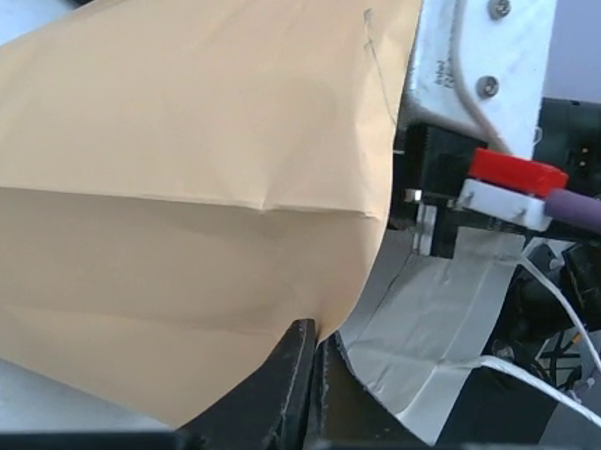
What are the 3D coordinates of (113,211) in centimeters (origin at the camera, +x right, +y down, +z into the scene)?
(-5.8, -0.4, 17.5)

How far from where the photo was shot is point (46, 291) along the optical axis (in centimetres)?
22.7

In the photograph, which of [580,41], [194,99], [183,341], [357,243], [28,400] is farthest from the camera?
[580,41]

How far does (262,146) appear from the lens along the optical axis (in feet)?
0.467

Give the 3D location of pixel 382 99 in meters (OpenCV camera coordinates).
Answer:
(0.019, -0.029, 0.129)

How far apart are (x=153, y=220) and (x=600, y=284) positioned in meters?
0.445

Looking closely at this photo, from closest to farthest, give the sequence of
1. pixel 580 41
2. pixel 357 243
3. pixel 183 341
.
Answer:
pixel 357 243
pixel 183 341
pixel 580 41

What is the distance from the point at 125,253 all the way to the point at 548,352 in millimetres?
512

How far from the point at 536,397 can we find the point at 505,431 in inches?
2.50

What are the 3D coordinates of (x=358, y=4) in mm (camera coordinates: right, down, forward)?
(15, -56, 144)

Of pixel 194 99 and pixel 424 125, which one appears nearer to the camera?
pixel 424 125

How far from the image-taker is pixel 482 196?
0.131m

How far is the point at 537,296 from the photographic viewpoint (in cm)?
53.9

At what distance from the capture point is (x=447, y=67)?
0.134 metres

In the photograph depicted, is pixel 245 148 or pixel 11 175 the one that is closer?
pixel 245 148

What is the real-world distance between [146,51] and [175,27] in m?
0.012

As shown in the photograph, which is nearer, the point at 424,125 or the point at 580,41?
the point at 424,125

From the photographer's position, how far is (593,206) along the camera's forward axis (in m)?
0.122

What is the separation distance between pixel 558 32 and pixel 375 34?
696mm

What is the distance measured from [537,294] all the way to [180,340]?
45.3 centimetres

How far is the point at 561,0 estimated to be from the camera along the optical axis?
0.700 metres

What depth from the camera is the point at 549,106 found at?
20.4 centimetres

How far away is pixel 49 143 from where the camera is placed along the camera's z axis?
0.628 ft
